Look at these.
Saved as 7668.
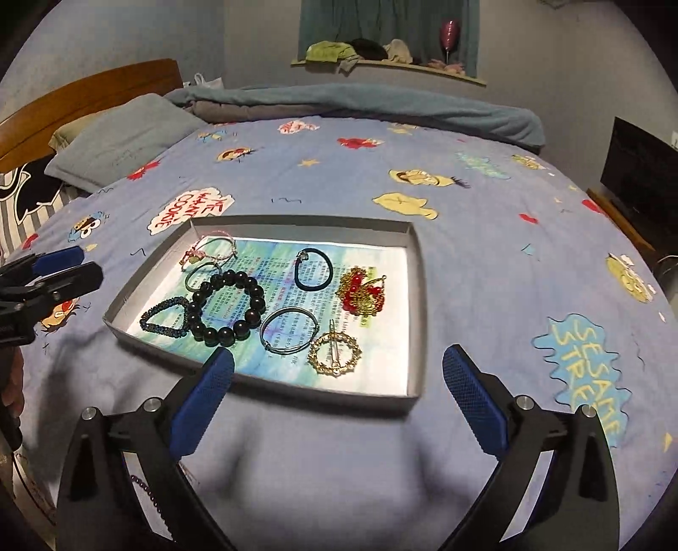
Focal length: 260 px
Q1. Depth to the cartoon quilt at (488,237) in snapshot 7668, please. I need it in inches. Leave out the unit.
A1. 12.2

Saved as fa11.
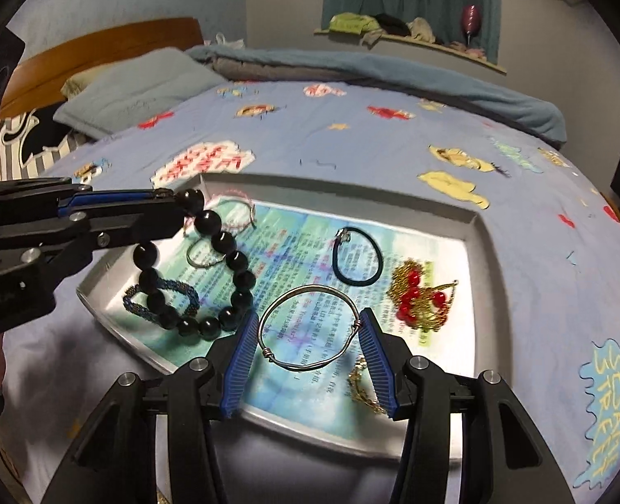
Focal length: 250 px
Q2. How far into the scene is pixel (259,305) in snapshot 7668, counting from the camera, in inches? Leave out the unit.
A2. 9.0

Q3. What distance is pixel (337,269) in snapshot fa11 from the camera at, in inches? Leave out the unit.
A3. 7.4

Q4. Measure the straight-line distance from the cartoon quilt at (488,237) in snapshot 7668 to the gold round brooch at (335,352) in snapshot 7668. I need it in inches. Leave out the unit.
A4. 10.3

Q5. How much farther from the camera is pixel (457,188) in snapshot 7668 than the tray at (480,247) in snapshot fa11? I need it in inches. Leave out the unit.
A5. 10.1

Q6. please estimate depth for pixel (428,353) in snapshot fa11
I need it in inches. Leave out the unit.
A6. 5.3

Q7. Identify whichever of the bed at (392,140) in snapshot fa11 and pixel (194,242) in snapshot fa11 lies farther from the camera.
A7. bed at (392,140) in snapshot fa11

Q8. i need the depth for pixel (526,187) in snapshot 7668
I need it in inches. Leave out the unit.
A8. 18.3

